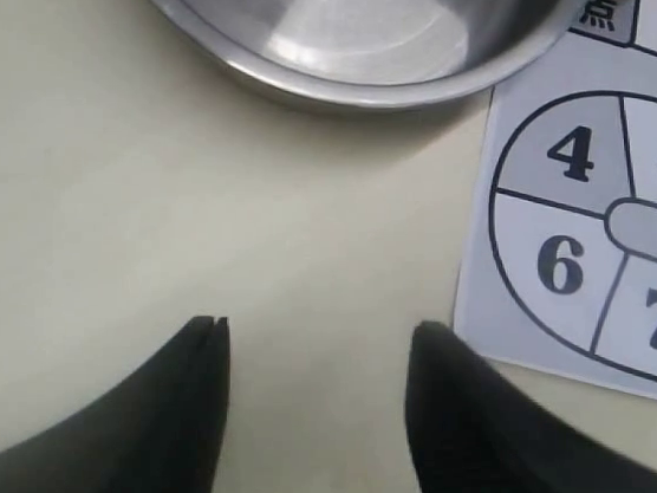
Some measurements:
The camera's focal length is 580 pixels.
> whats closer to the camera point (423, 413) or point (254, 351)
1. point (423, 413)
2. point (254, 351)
1. point (423, 413)
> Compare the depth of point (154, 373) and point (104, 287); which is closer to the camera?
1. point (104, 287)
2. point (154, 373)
2. point (154, 373)
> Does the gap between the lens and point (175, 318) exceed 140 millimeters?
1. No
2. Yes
2. Yes
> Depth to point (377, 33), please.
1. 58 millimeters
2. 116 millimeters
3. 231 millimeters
3. 231 millimeters
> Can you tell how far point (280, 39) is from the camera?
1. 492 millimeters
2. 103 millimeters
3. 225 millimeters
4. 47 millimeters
3. 225 millimeters
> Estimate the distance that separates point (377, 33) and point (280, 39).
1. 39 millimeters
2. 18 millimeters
1. 39 millimeters
